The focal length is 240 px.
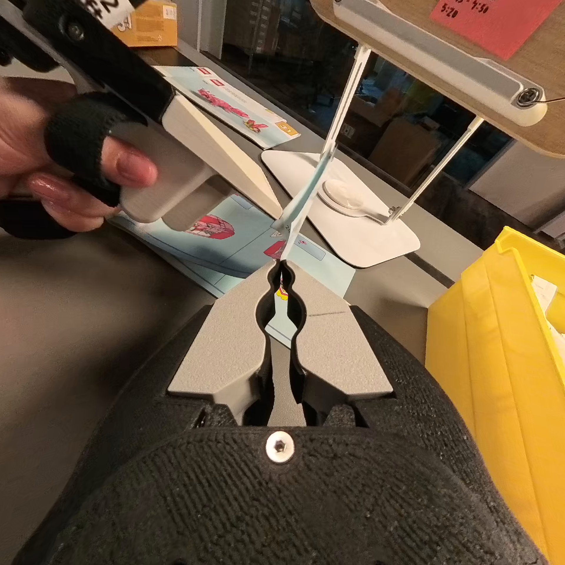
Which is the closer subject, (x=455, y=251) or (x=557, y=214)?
(x=455, y=251)

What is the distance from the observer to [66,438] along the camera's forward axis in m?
0.112

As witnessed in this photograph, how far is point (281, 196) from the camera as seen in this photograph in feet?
0.961

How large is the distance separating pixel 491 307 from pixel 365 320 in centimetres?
13.6

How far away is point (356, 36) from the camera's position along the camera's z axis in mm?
235

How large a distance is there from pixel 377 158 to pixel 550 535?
2840 millimetres

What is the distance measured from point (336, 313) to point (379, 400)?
0.035 metres

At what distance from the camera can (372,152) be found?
2.428 m

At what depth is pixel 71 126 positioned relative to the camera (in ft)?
0.304

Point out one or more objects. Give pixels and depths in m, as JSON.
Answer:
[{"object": "booklet", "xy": [226, 244], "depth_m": 0.213}]

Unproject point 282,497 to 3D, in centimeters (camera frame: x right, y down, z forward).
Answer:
(0.0, 3.9, 4.3)

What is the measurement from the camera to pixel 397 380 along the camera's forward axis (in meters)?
0.067

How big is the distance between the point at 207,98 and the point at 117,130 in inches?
14.15

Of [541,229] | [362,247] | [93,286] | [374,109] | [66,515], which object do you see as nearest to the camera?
[66,515]

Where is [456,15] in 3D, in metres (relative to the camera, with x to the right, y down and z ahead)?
(0.141, -0.217, 0.192)

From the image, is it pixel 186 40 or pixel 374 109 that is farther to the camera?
pixel 186 40

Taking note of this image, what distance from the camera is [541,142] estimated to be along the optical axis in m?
0.181

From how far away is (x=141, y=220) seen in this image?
11.7 cm
